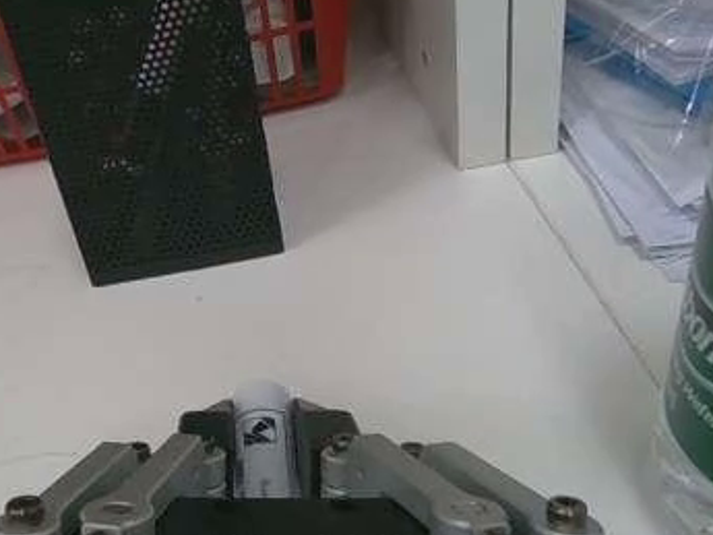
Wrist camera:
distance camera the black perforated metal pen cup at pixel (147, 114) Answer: approximately 25.0 cm
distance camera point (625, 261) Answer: approximately 27.4 cm
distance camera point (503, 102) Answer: approximately 31.0 cm
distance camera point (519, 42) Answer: approximately 29.7 cm
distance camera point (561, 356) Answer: approximately 24.4 cm
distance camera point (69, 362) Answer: approximately 25.6 cm
